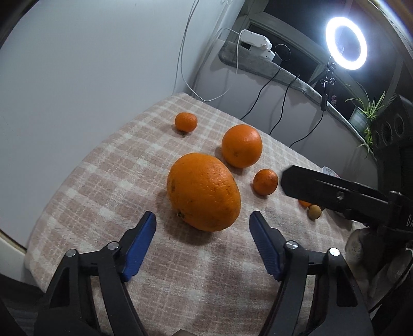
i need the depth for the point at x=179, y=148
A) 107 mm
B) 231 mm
B)
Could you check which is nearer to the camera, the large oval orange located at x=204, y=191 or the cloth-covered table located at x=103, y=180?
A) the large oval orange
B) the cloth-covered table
A)
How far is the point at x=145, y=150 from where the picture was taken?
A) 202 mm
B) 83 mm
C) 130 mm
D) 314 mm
A)
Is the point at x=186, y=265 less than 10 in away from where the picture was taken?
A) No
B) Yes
B)
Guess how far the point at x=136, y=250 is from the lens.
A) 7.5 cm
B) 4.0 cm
A)
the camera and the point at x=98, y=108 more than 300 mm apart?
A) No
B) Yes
A)
